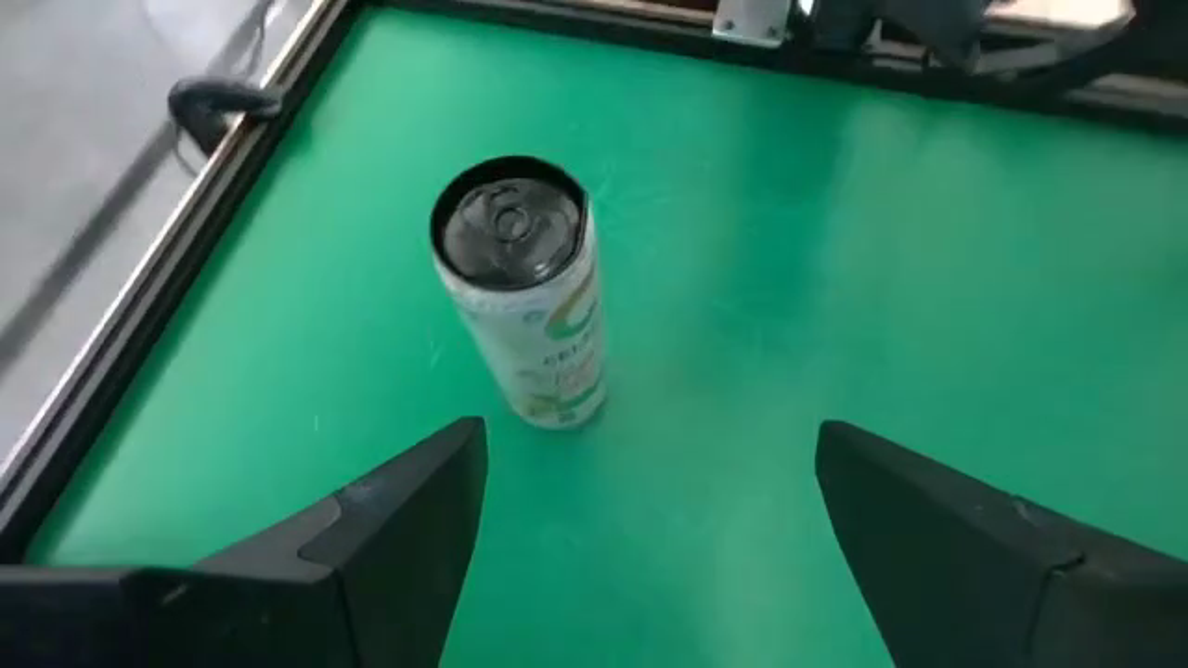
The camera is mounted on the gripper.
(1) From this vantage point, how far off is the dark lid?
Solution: Approx. 8.1 in.
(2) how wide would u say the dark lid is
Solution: Approx. 2.0 in.
